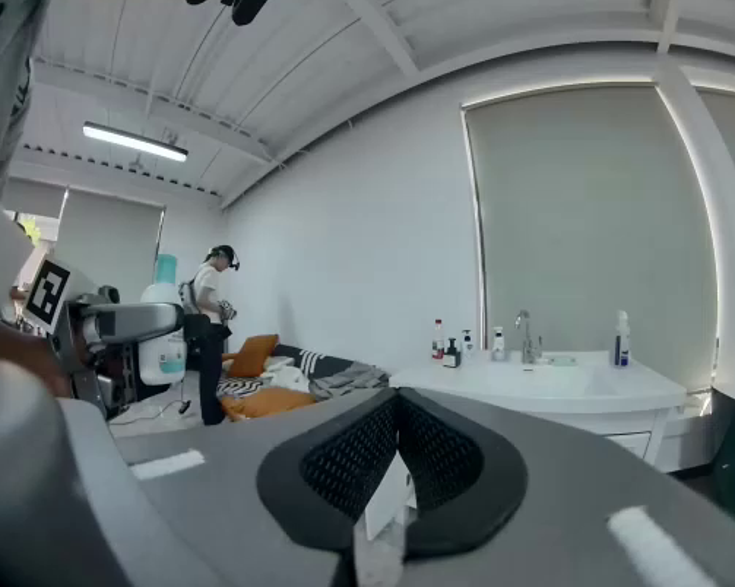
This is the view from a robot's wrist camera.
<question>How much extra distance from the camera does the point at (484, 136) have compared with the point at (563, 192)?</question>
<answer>approx. 271 mm</answer>
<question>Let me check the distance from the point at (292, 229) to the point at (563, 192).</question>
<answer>approx. 2250 mm</answer>
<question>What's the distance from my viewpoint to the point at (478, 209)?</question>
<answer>approx. 1215 mm</answer>
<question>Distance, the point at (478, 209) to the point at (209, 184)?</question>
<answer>approx. 3869 mm</answer>
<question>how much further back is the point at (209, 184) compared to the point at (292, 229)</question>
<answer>approx. 826 mm</answer>
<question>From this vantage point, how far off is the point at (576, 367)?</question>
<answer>approx. 683 mm</answer>
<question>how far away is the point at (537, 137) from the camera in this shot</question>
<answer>approx. 959 mm</answer>
